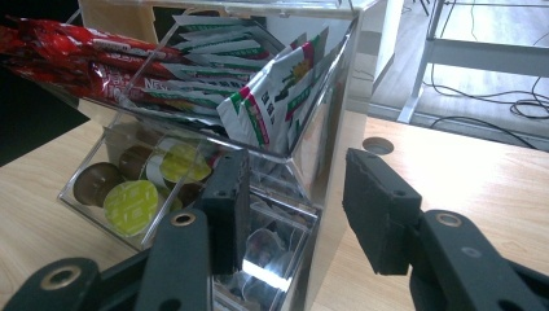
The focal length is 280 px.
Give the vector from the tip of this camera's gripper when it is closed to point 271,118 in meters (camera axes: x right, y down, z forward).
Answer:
(-0.010, -0.029, 0.058)

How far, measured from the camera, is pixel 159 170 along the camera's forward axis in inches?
11.67

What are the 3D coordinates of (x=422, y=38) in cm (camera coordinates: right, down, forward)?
(152.1, -119.4, 285.6)

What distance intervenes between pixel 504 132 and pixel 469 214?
1601mm

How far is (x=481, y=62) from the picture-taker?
1.603 metres

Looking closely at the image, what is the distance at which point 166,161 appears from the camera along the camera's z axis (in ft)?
0.992

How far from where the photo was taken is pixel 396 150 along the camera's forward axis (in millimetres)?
452

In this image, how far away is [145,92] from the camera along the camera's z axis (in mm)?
197

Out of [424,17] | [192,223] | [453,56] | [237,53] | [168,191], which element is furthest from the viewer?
[424,17]

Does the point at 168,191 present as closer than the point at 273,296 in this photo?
No

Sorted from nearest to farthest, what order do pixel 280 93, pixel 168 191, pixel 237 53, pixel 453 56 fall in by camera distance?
pixel 280 93
pixel 237 53
pixel 168 191
pixel 453 56

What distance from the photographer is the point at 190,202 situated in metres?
0.269

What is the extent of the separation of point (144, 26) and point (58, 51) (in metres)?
0.167

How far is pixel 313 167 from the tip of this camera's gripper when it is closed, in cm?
7.0

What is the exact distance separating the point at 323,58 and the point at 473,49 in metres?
1.872

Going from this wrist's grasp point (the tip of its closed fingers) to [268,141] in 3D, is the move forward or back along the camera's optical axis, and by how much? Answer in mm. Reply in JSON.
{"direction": "forward", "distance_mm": 63}

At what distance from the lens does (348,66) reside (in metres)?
0.156

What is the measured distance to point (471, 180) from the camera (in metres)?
0.389

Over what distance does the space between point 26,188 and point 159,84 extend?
38.0 centimetres

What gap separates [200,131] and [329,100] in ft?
0.252

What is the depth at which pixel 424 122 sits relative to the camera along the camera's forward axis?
66.05 inches

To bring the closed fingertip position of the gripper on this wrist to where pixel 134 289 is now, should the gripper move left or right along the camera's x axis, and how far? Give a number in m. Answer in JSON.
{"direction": "left", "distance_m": 0.040}

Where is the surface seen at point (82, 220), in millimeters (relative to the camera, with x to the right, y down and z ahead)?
(-254, 87, 370)

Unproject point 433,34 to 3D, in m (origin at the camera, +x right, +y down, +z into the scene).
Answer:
(0.921, -0.699, 1.616)

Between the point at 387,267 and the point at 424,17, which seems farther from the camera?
the point at 424,17

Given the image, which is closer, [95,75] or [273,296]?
[95,75]

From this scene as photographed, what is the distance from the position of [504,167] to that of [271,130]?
16.17 inches
